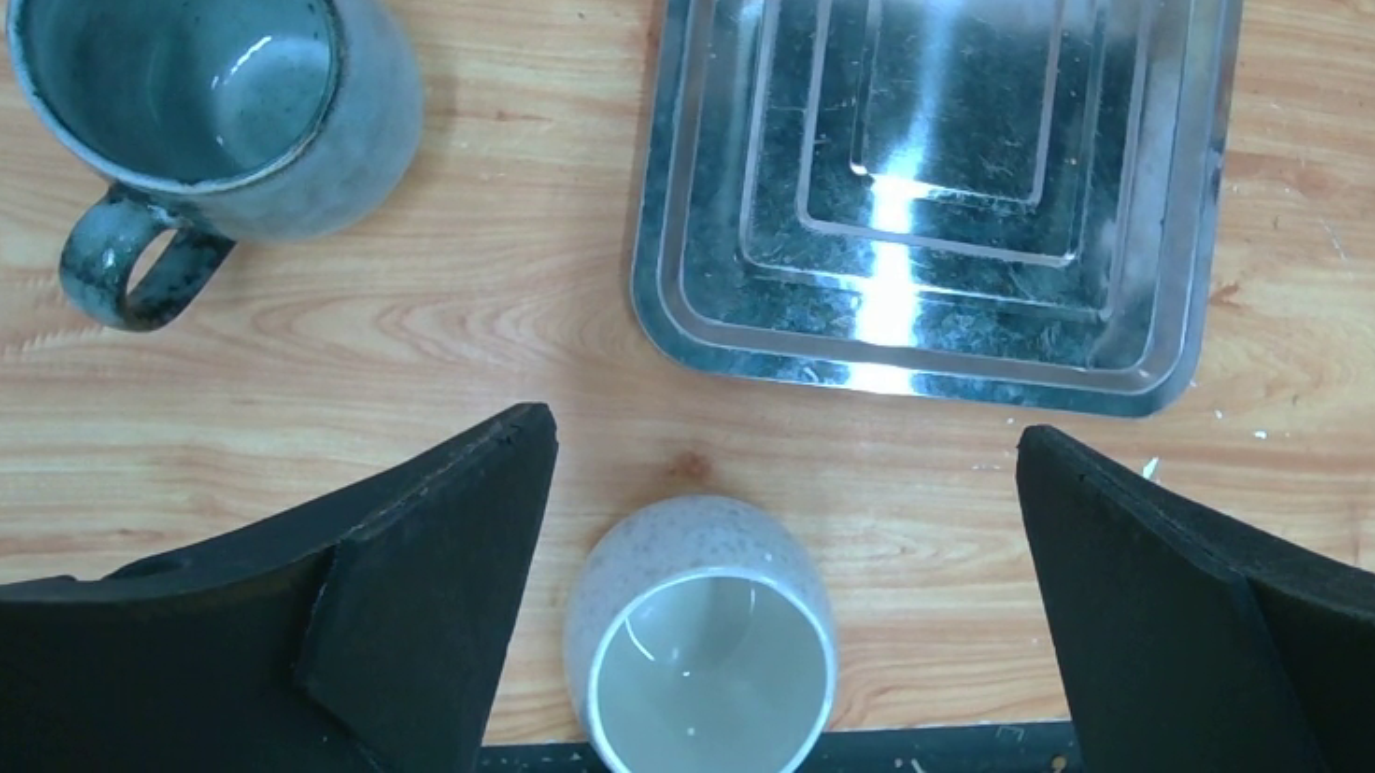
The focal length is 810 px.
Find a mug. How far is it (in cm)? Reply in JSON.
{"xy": [215, 58], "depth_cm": 28.3}
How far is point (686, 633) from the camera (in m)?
0.330
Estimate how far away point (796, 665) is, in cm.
27.8
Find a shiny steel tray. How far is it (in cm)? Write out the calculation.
Location: (935, 155)
Edges: (655, 88), (1222, 152)
Size in the image = sqrt((1222 - 655)**2 + (152 - 88)**2) = 571 px
True size ~ 25.8 cm
Depth = focal length * true size / size in the image = 810 * 25.8 / 571 = 36.6 cm
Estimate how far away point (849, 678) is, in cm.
35.1
